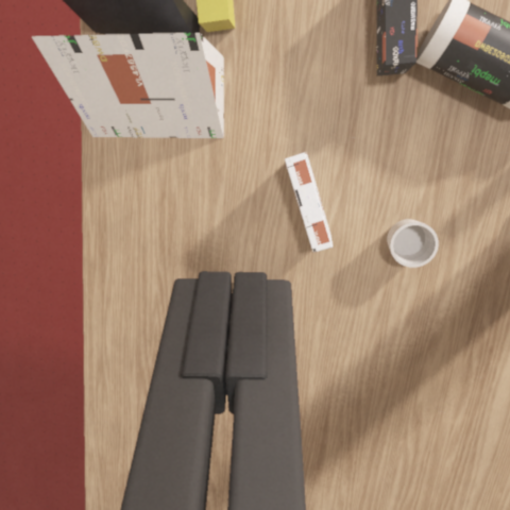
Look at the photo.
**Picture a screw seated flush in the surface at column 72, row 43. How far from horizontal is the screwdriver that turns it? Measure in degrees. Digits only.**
42

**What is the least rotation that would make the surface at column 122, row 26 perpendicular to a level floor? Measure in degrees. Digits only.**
11

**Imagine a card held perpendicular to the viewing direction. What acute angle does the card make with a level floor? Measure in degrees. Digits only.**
16

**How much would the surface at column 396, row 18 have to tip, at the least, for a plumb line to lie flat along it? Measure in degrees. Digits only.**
90

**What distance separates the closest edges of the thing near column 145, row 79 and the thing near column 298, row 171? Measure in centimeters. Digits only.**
8

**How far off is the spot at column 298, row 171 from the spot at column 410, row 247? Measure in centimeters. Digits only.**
17

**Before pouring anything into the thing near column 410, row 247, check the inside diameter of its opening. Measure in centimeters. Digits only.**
4

